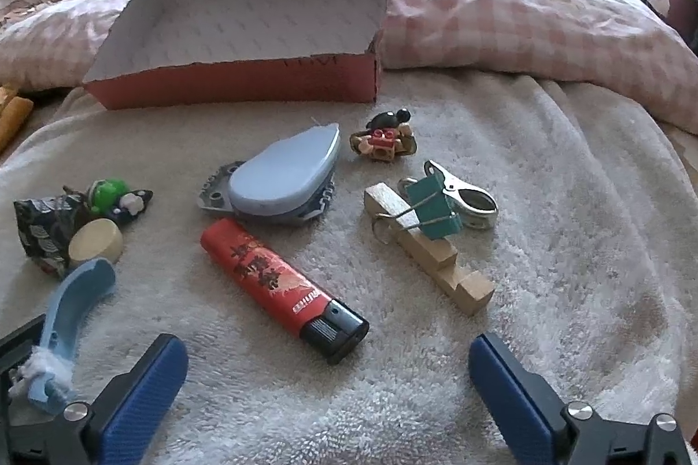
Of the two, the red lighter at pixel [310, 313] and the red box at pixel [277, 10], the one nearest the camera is the red lighter.
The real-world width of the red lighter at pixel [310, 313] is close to 1.8 centimeters.
